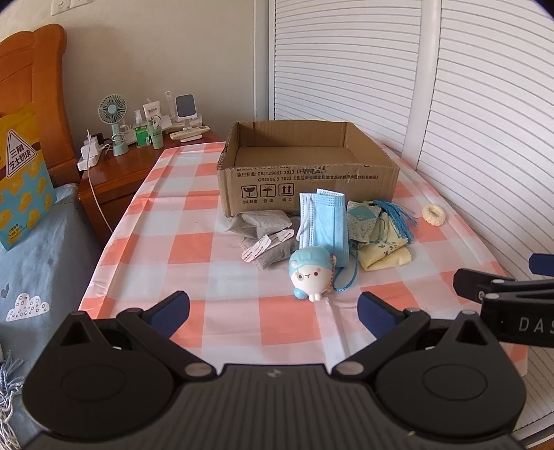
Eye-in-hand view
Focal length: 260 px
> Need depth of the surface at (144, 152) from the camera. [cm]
73.1 centimetres
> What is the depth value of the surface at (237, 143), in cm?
50.9 centimetres
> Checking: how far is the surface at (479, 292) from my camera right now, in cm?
11.3 centimetres
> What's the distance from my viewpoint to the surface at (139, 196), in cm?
42.2 centimetres
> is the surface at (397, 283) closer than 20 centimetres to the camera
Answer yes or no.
no
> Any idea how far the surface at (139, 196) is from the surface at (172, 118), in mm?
605 millimetres
